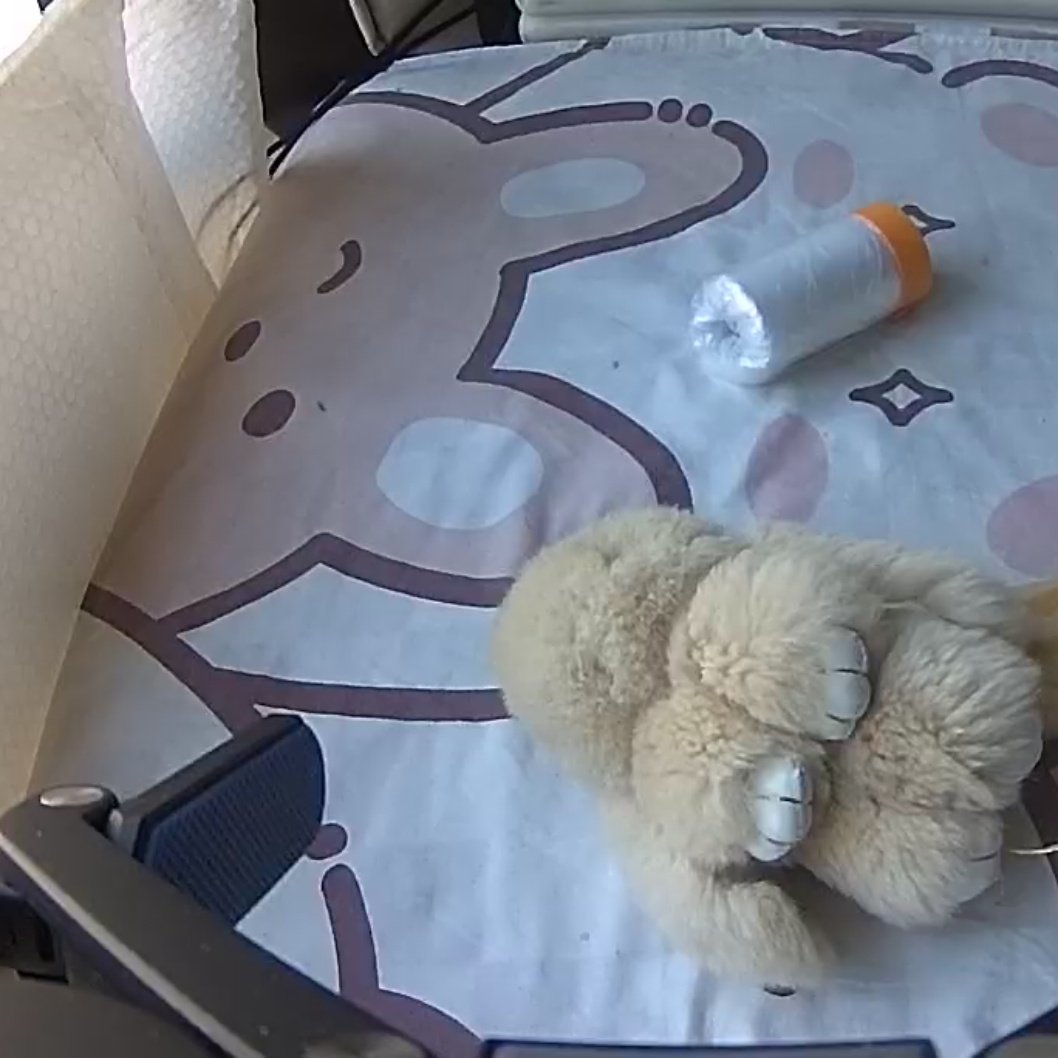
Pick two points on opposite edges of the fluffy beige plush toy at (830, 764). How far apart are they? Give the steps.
True span ≈ 13.4 cm
Edge pixels: (510, 705), (1013, 798)
Span in the image = √((1013 − 510)² + (798 − 705)²) = 512 px
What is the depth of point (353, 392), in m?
0.44
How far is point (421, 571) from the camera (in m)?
0.39
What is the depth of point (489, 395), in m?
0.43
